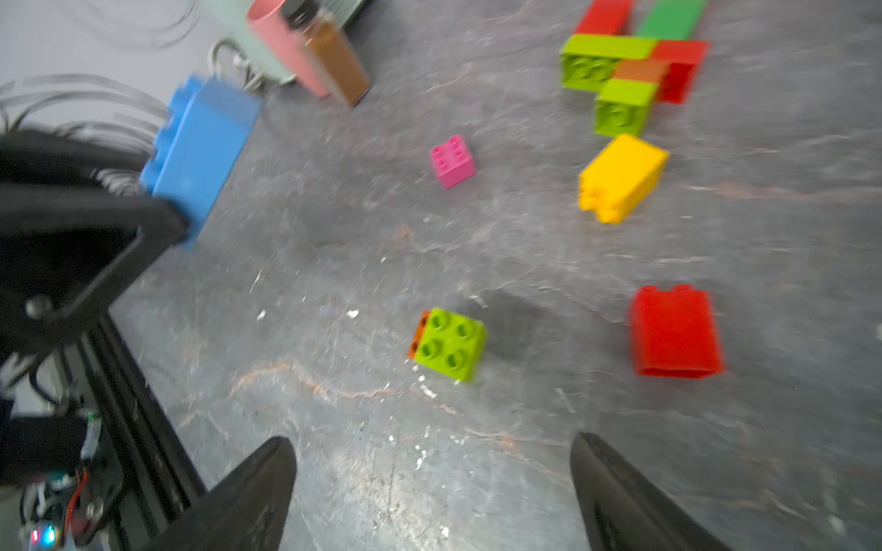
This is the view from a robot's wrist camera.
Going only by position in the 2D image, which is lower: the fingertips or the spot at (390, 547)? the spot at (390, 547)
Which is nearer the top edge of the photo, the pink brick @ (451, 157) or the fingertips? the pink brick @ (451, 157)
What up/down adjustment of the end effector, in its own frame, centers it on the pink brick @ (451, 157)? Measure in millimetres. 52 millimetres up
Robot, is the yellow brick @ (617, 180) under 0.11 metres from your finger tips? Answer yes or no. no
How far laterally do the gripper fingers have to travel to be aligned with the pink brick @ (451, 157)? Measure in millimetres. 15 millimetres to the right
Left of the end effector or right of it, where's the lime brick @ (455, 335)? right
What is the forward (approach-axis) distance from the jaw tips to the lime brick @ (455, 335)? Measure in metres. roughly 0.077 metres
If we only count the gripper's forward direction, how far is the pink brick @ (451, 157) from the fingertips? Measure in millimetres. roughly 228 millimetres
